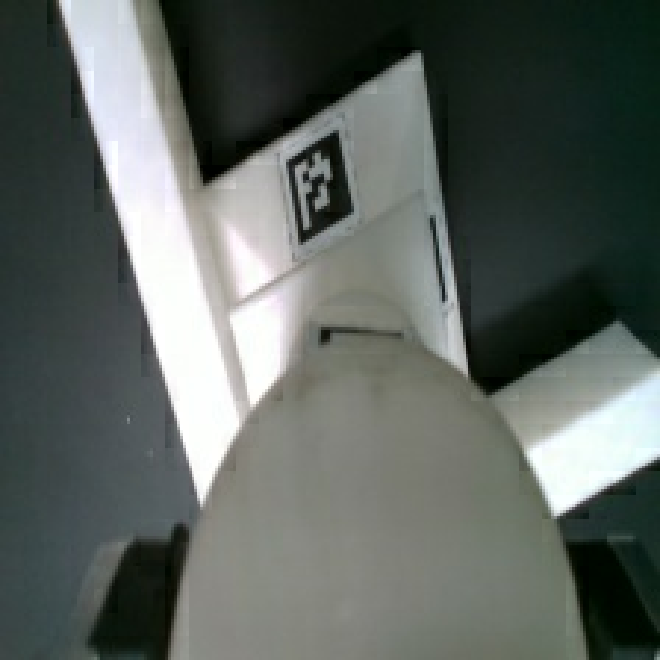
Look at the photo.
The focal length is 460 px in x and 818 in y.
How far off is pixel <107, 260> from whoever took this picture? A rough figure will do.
~19 cm
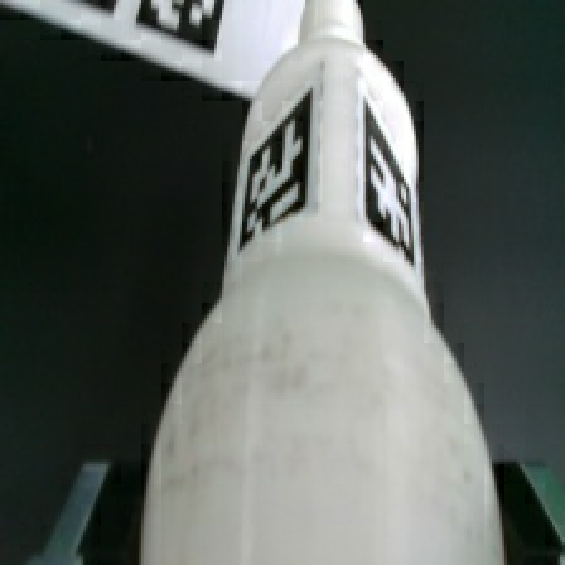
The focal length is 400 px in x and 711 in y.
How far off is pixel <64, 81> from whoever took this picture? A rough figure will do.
~22 cm
